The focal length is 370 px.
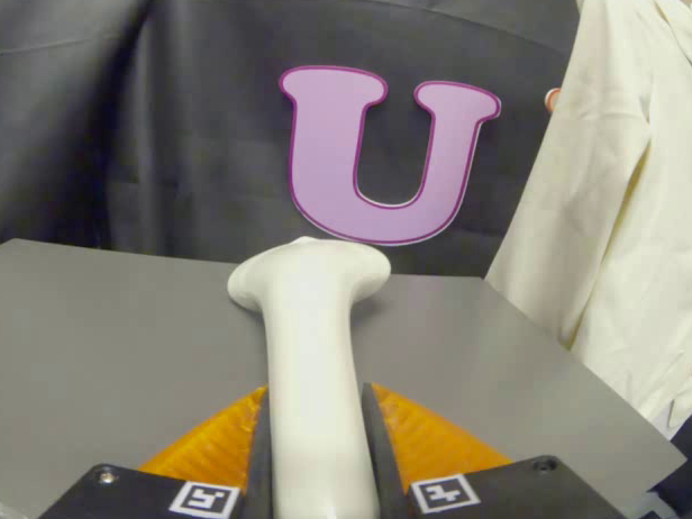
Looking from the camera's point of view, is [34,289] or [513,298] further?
[513,298]

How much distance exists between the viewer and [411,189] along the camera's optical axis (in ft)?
1.857

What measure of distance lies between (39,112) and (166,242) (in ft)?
0.991

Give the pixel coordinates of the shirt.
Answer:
(643, 206)

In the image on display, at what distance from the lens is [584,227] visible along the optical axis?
0.760 feet

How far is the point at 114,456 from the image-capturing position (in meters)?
0.109

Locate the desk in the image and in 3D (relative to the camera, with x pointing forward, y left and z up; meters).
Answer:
[47, 340], at (0.162, 0.178, -0.060)

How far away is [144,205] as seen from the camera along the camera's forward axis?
469mm

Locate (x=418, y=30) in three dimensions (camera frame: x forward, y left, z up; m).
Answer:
(0.456, -0.118, 0.401)

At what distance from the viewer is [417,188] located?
1.860 ft

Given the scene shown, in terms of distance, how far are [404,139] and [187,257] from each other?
41.7 cm

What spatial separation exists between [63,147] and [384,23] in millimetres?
496

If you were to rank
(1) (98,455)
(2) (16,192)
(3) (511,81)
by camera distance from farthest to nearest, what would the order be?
1. (3) (511,81)
2. (2) (16,192)
3. (1) (98,455)

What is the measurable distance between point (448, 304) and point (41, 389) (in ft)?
0.945

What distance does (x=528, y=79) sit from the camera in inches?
19.19

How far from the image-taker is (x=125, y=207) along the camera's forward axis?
463 millimetres

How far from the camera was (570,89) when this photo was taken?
231 mm

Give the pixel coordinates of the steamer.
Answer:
(313, 352)

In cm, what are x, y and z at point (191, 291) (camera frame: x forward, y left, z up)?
(25.0, 11.2, -2.8)

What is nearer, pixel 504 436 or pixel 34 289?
pixel 504 436
